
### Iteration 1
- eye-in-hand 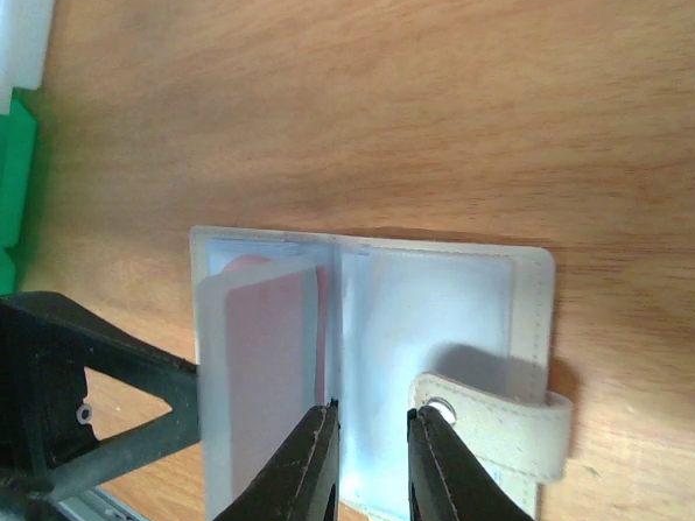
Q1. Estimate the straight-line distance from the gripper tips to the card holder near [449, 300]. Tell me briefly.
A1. Distance is 5.5 cm.


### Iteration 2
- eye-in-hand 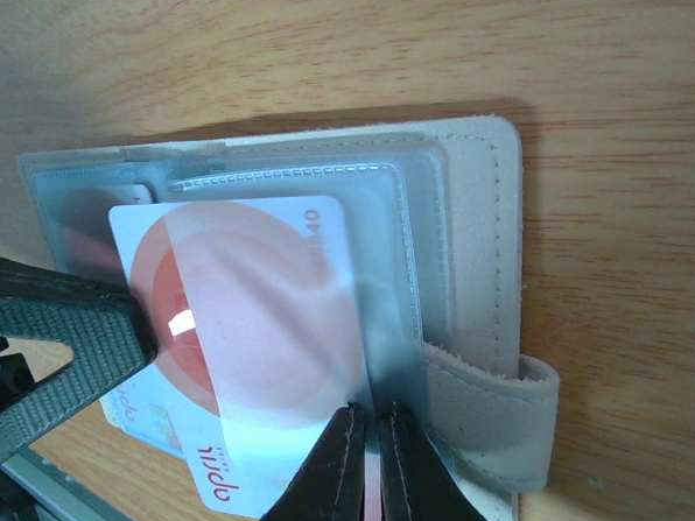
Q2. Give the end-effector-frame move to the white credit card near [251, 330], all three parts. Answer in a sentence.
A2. Go 2.5 cm to the left, 2.0 cm up and 0.7 cm forward.


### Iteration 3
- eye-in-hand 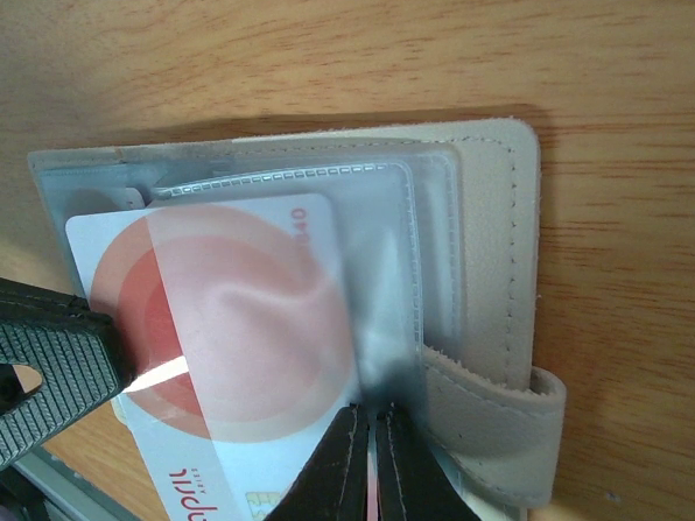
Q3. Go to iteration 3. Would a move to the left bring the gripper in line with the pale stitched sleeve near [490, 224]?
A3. no

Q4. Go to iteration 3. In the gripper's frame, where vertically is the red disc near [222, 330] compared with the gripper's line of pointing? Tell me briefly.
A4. Shift 2.0 cm up to line up.

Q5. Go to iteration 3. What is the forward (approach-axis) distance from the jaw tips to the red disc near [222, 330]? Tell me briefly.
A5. Looks like 0.7 cm.

